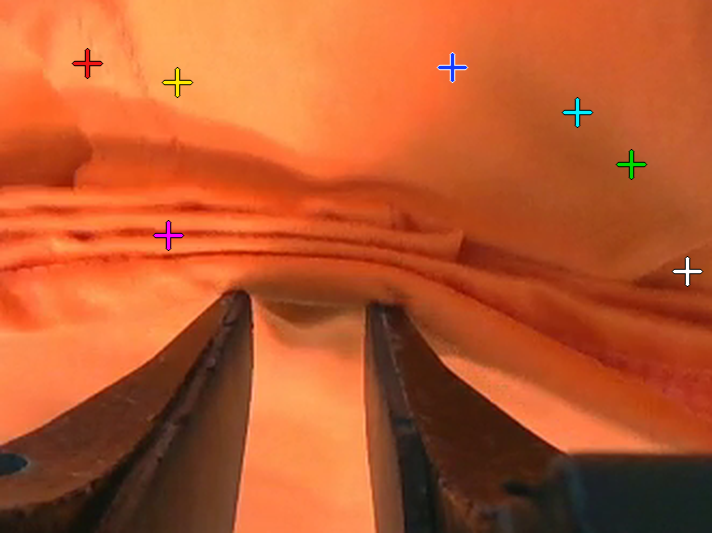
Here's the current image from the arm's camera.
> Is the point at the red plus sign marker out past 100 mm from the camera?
Yes.
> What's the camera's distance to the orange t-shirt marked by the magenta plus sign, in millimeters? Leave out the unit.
155
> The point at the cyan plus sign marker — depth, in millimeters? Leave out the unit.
125
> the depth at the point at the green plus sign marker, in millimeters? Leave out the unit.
128
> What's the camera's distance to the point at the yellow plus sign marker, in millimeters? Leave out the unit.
141
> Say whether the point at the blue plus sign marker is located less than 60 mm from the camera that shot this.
No.
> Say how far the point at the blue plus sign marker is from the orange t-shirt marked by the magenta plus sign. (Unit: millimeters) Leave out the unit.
62
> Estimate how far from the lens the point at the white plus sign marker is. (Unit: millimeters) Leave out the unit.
139
